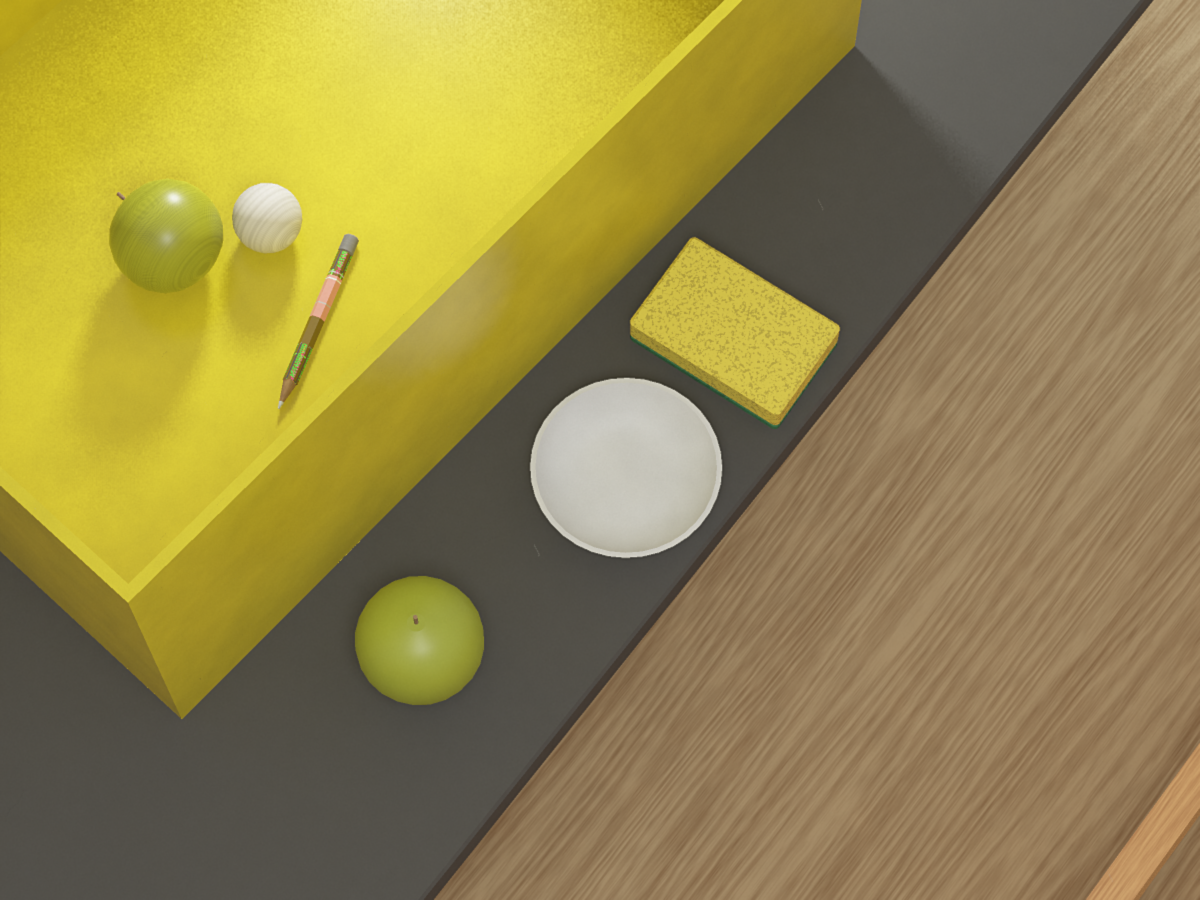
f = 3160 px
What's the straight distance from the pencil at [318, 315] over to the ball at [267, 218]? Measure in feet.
~0.2 feet

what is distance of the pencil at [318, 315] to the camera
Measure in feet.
Close to 6.3 feet.

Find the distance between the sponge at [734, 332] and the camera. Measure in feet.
That's 6.2 feet.

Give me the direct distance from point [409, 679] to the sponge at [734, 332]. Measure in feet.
Straight line: 1.0 feet.

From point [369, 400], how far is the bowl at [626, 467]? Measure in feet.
Around 0.7 feet.

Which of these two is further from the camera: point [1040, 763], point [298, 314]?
My answer is point [1040, 763].

